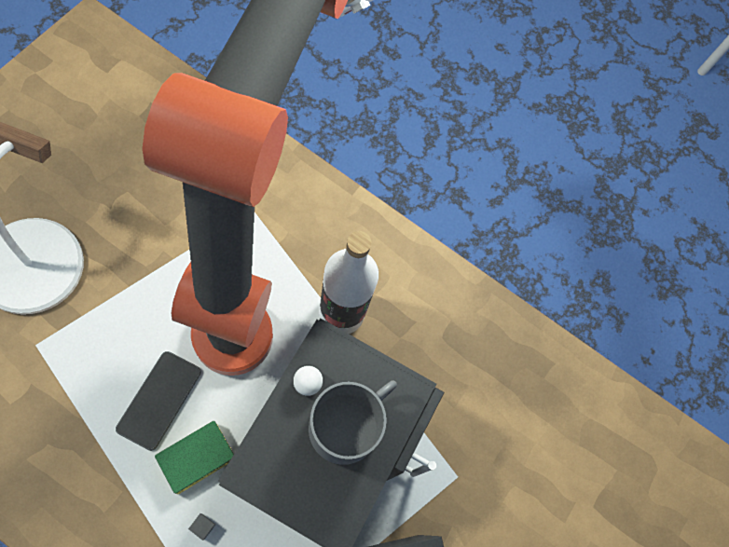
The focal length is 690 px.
the bottle near <349, 284> depth (from camera) (millimeters) ... 928
the block near <201, 526> depth (from camera) (millimeters) ... 979
the surface at <185, 436> depth (from camera) (millimeters) ... 1015
the sponge near <194, 458> depth (from camera) (millimeters) ... 1005
